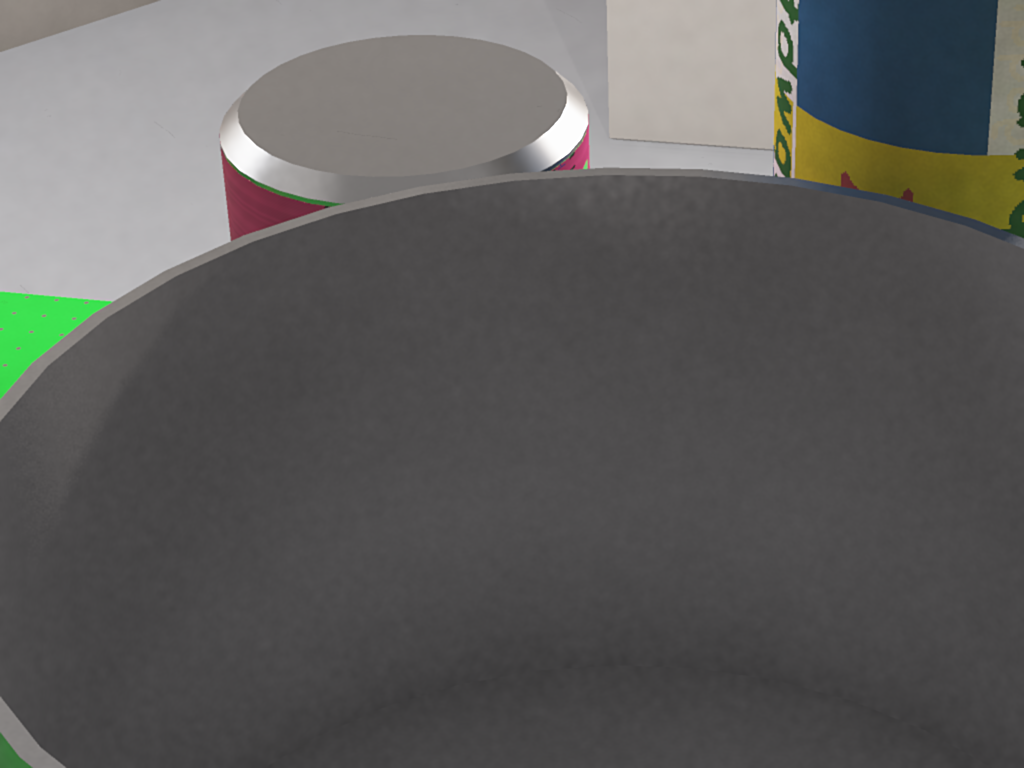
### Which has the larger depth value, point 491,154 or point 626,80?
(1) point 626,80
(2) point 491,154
1

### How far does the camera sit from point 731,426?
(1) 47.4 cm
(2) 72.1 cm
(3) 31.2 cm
1

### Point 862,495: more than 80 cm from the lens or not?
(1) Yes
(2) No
2

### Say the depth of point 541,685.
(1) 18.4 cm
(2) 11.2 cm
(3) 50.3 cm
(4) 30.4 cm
3

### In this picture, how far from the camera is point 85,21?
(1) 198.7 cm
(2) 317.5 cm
2

